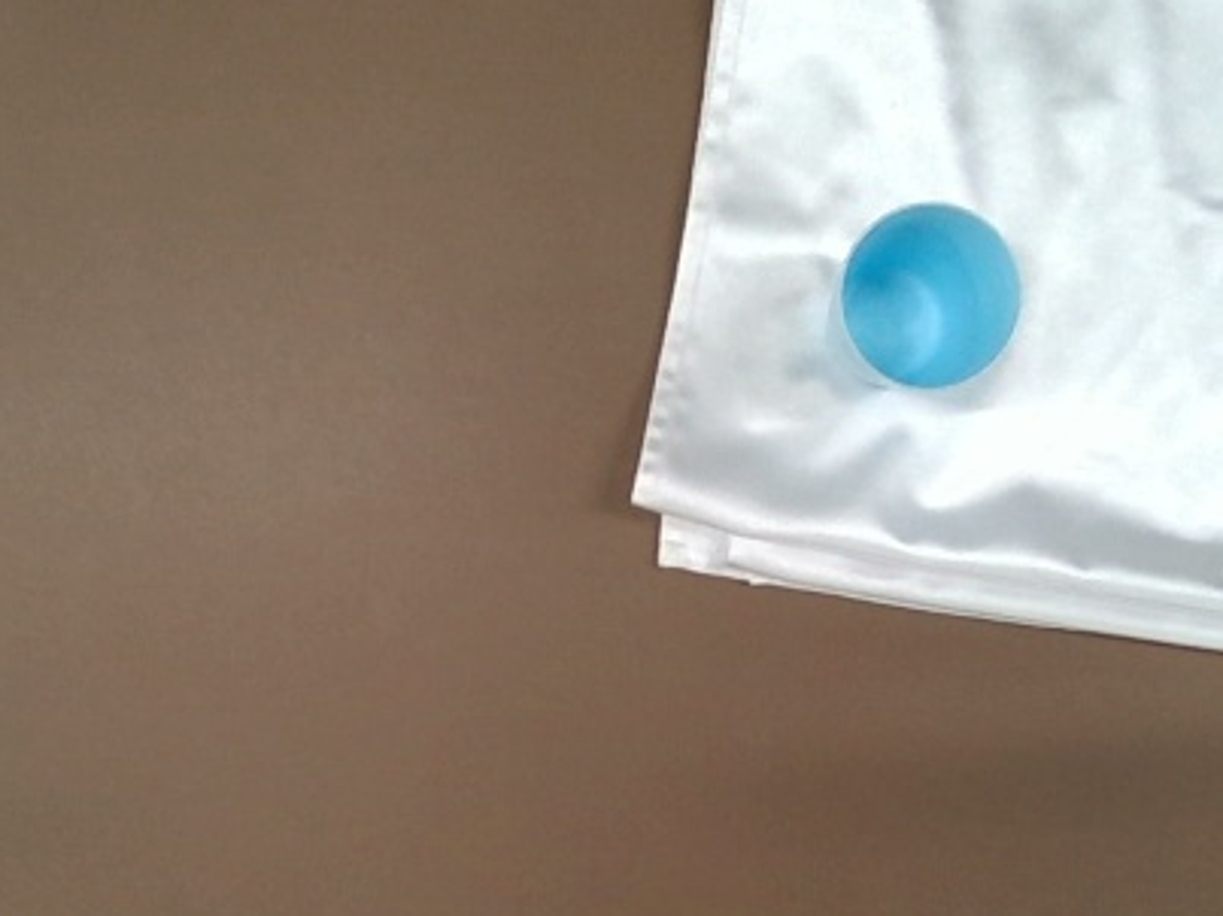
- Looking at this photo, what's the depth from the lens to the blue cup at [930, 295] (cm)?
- 48.3 centimetres.
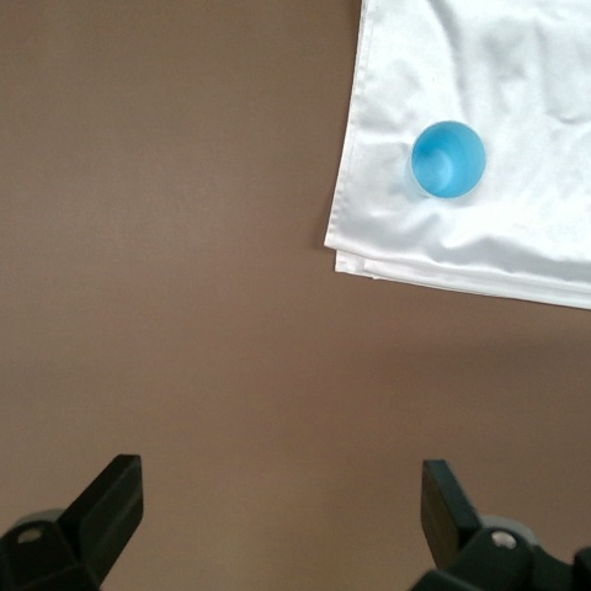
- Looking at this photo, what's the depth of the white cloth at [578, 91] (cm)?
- 53.7 centimetres.
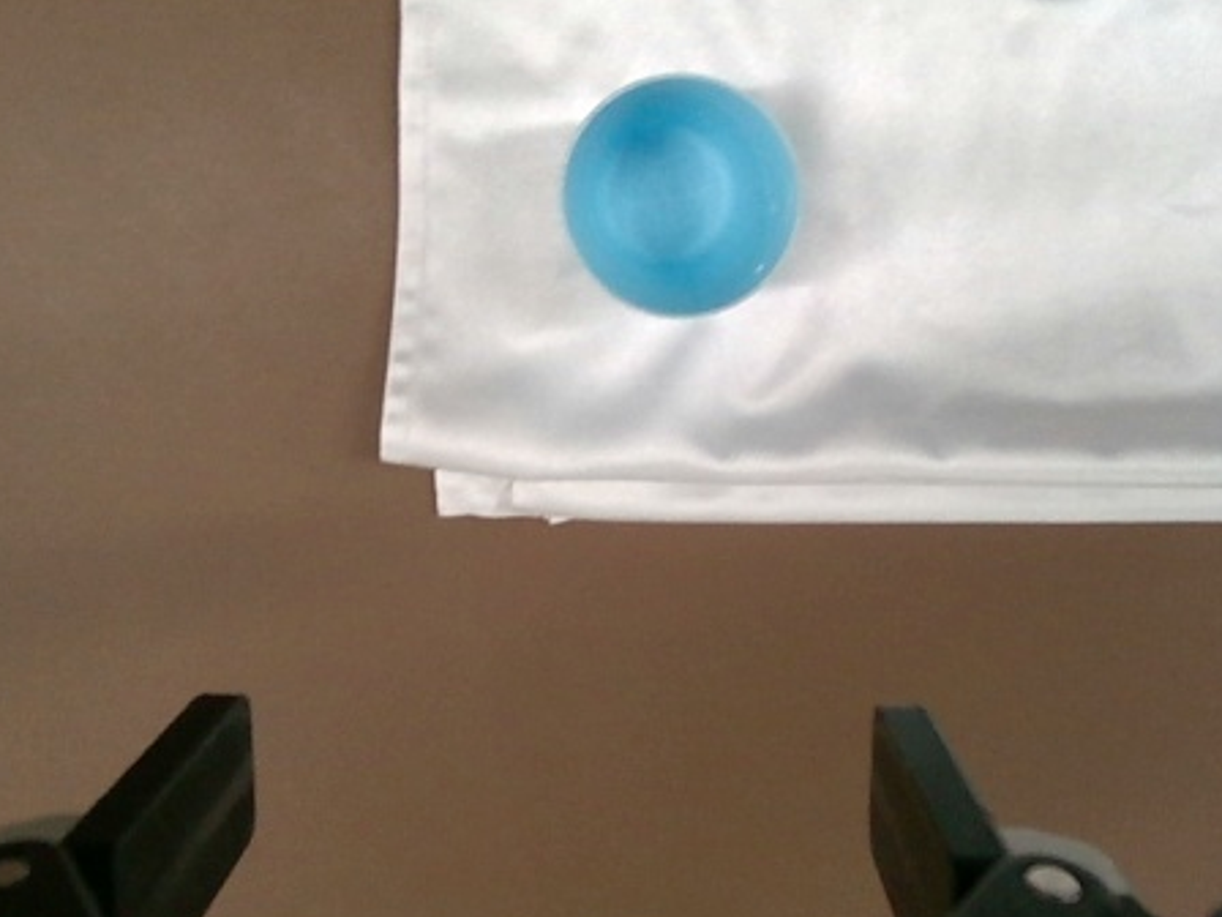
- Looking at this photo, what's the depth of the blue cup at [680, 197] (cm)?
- 33.3 centimetres.
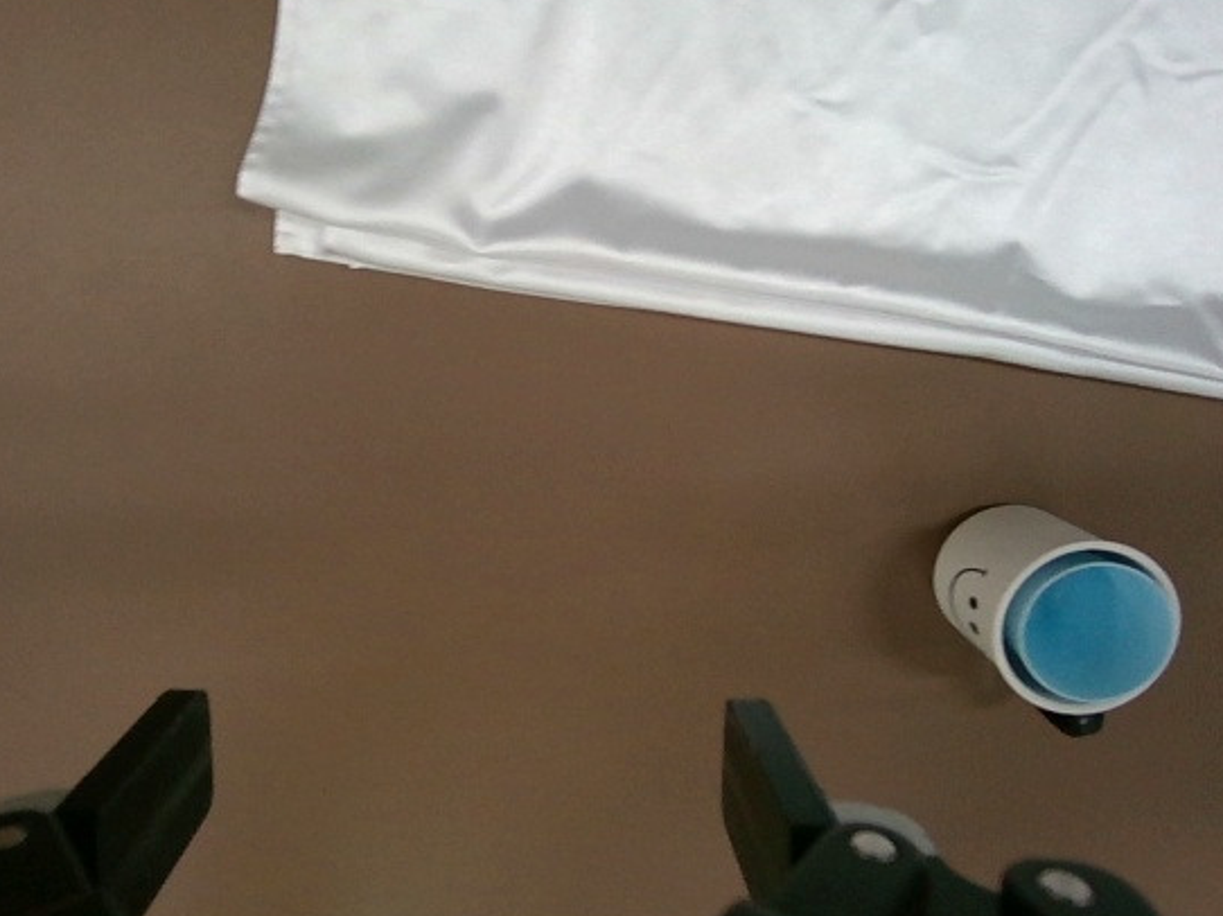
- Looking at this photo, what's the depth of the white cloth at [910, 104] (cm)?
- 48.4 centimetres.
